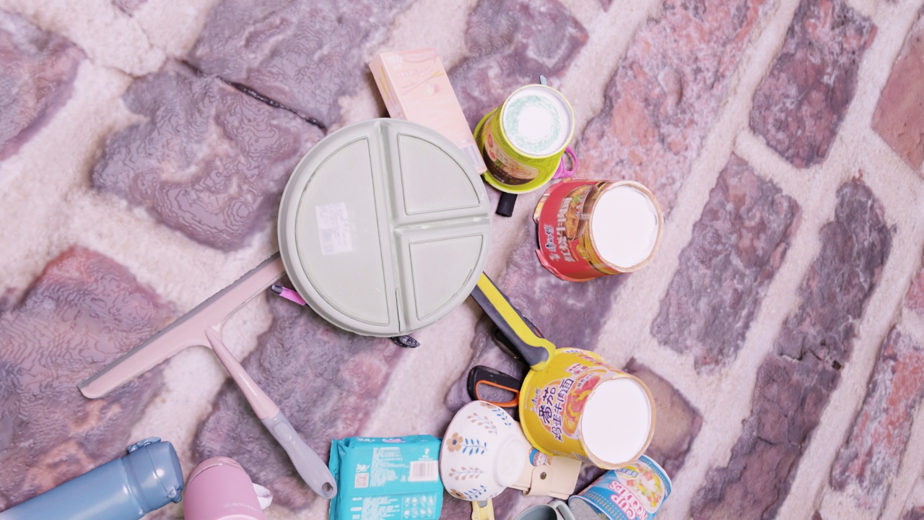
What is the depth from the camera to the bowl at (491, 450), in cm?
75.7
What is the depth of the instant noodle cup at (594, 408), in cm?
78.8
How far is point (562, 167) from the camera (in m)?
0.83
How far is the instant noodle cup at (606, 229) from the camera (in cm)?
81.9
